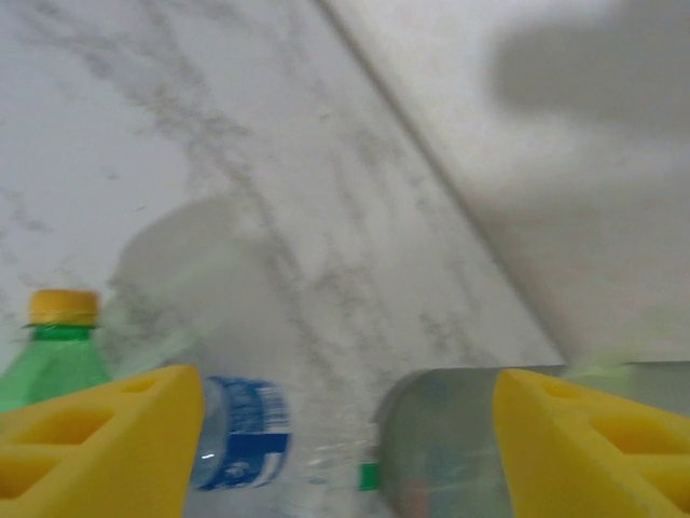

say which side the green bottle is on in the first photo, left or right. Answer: left
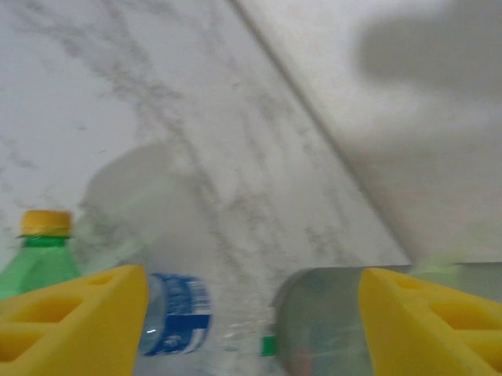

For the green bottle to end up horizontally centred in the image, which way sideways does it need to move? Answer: right
